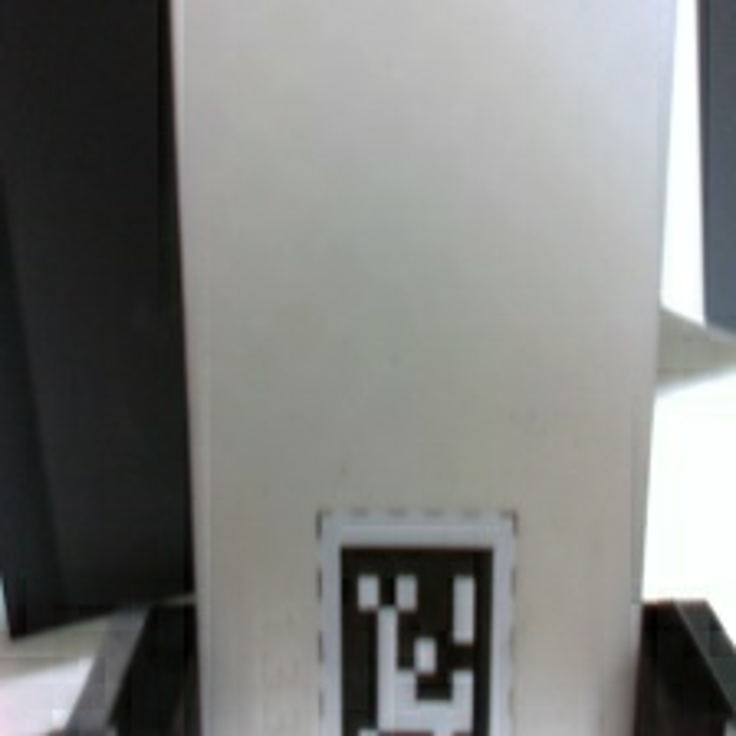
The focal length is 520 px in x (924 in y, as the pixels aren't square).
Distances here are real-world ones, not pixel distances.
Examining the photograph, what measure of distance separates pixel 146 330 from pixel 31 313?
0.061m

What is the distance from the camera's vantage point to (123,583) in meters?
0.286

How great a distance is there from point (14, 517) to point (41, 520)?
0.015m

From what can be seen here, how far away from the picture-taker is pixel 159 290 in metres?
0.271

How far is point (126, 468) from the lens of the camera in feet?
0.919

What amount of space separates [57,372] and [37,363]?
0.011m

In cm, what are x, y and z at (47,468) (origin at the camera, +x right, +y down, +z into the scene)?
(-17.6, 3.2, 28.2)

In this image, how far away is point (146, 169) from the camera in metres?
0.265

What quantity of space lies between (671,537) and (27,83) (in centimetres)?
36.4

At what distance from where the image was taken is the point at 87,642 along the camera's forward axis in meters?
0.278

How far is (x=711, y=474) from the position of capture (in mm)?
283

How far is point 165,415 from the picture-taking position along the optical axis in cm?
27.7

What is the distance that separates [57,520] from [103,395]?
4.9 centimetres

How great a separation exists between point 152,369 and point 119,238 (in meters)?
0.041

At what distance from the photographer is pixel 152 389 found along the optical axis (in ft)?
0.904

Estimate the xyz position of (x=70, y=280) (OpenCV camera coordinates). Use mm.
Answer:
(-158, -24, 272)

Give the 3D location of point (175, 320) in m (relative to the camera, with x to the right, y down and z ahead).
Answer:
(-0.104, -0.012, 0.273)

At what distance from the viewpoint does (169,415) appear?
0.908ft
